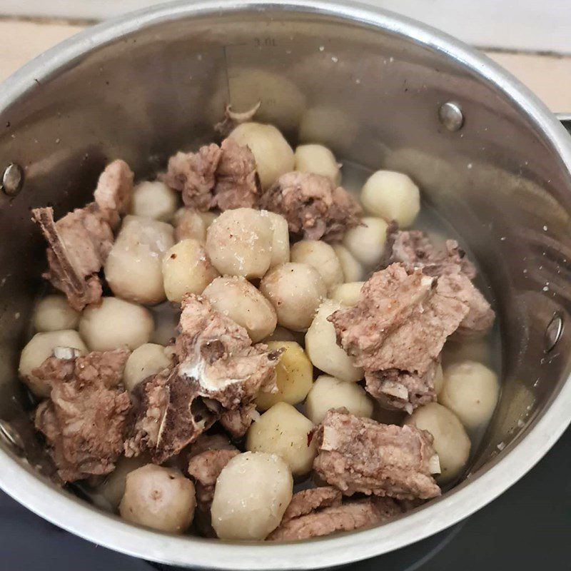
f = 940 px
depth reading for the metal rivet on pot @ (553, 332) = 33cm
